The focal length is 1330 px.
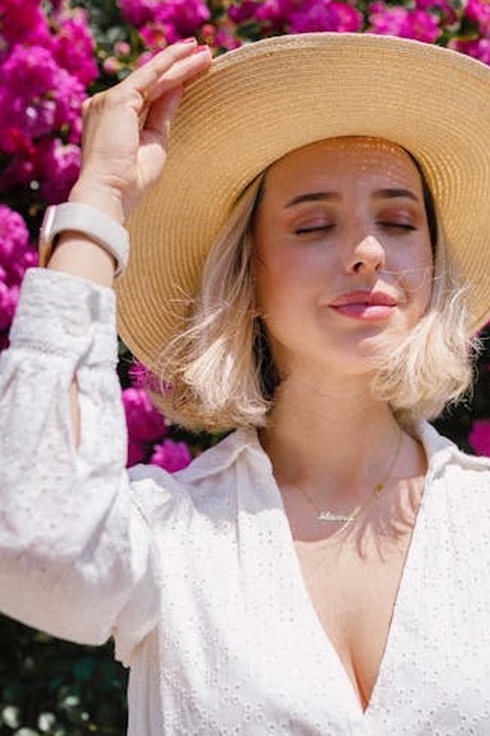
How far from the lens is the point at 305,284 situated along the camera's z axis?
163 centimetres

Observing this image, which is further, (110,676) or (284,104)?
(110,676)

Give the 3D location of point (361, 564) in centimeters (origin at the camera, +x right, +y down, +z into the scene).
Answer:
(14, 24, 162)

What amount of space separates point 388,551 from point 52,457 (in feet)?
1.66

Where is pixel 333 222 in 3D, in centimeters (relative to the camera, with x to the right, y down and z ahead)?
(11, -18, 166)

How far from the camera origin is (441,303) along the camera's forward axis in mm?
1731

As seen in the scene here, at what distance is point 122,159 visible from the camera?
4.86 ft

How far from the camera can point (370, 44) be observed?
5.47 ft

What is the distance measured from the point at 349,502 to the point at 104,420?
446 millimetres

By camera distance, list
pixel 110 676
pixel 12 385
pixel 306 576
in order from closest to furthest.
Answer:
1. pixel 12 385
2. pixel 306 576
3. pixel 110 676

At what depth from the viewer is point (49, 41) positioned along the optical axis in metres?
2.54

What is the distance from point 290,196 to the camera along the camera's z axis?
1.71 metres

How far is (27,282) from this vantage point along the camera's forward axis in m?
1.37

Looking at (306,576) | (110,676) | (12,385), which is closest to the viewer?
(12,385)

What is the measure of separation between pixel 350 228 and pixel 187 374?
30cm

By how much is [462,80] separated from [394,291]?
1.08 ft

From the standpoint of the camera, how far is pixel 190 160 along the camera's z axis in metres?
1.79

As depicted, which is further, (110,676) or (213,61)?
(110,676)

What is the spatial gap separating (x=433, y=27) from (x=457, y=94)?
950mm

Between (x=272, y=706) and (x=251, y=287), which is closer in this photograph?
(x=272, y=706)

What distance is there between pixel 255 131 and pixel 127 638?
2.21ft

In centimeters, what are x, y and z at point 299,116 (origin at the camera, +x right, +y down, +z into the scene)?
(7, -32, 172)

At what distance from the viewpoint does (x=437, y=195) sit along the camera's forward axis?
6.30ft
